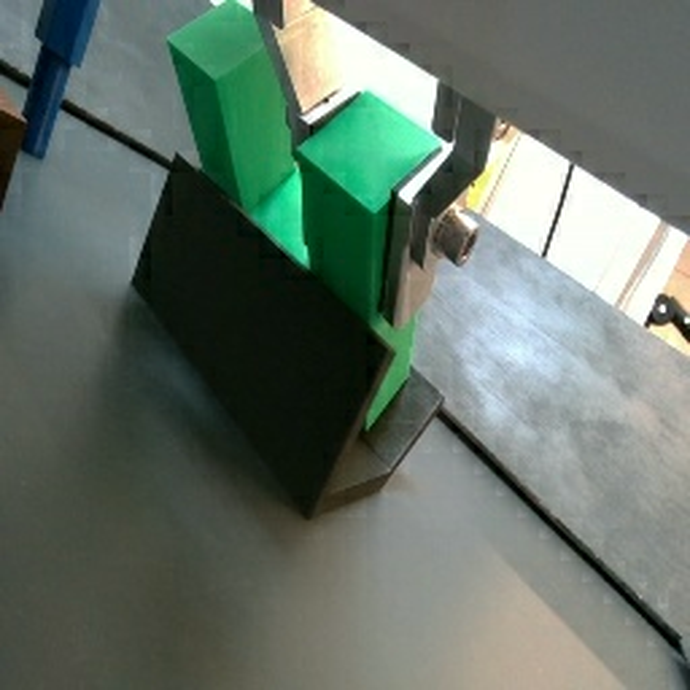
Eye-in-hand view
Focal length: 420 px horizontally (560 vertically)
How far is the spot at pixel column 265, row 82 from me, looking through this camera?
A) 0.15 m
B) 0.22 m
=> A
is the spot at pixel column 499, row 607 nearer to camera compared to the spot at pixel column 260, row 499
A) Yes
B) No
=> B
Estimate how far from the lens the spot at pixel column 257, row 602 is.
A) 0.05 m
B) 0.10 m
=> B
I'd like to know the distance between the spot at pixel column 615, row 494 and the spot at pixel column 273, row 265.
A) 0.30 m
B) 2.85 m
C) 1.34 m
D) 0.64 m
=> A
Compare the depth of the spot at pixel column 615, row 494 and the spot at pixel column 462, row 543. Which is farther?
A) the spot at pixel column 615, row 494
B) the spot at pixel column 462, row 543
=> A
